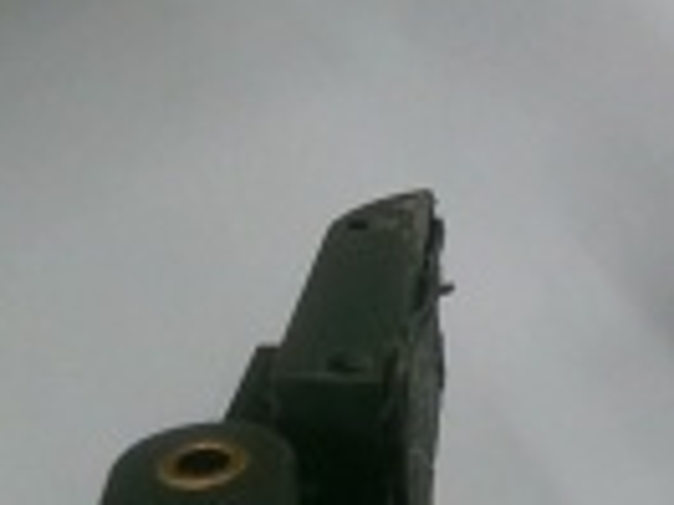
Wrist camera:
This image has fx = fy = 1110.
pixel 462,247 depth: 0.214 m
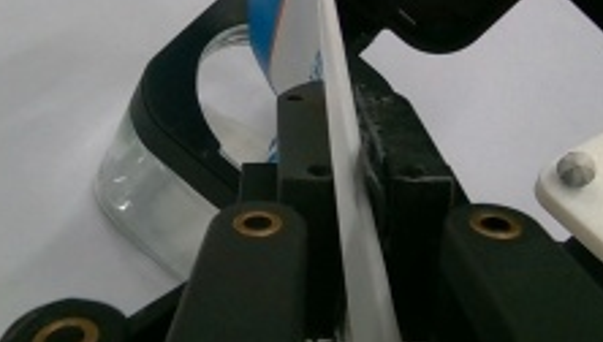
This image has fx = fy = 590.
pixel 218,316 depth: 0.061 m
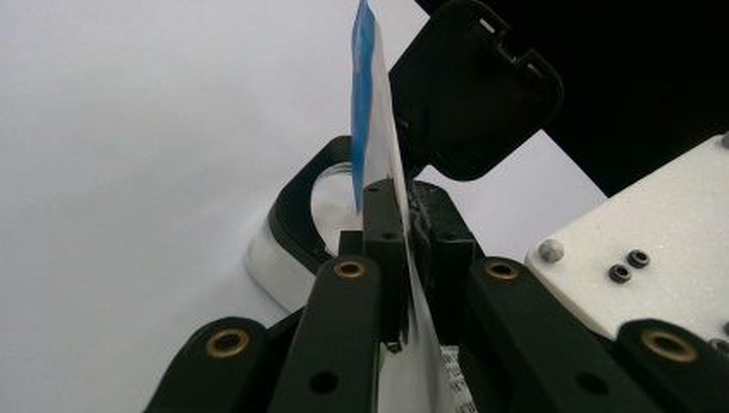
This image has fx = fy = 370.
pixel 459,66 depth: 0.177 m
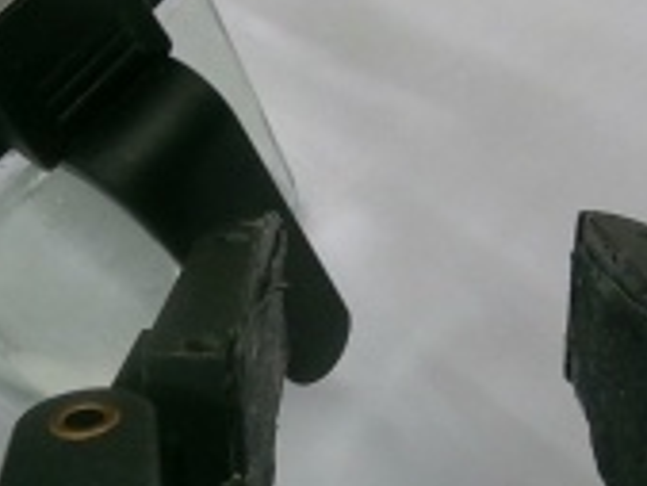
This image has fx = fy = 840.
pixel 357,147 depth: 0.185 m
